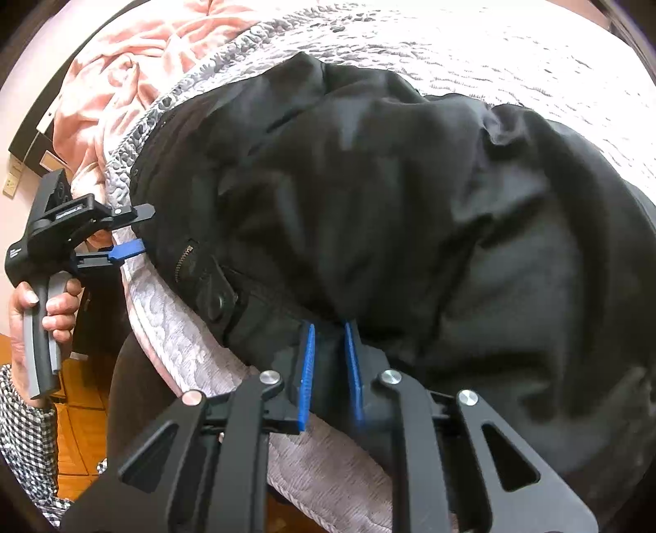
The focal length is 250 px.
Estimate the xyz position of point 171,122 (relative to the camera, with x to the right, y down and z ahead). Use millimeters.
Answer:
(-198, -185, 227)

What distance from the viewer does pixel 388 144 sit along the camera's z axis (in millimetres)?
111

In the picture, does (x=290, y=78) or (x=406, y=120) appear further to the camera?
(x=290, y=78)

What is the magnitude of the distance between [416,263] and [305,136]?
9.5cm

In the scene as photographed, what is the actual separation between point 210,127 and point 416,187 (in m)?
0.183

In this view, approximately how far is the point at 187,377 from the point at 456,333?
180 millimetres

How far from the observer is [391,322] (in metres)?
0.113

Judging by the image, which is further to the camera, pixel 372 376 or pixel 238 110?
pixel 238 110

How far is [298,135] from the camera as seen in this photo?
0.135 m

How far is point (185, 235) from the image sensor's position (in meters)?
0.170

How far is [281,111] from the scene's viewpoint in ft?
0.488

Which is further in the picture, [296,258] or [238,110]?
[238,110]

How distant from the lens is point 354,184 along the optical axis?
11.7cm

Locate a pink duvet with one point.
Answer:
(135,53)

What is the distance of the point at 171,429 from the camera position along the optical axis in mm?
50

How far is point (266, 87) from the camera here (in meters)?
0.161

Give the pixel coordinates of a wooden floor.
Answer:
(78,431)

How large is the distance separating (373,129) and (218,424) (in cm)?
14.5

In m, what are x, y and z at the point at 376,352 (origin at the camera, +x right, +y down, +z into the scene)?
(0.018, 0.032, 0.092)

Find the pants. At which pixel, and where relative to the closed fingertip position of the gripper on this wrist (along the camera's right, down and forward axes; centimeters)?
(410, 197), offset (3.6, -6.9, -2.3)
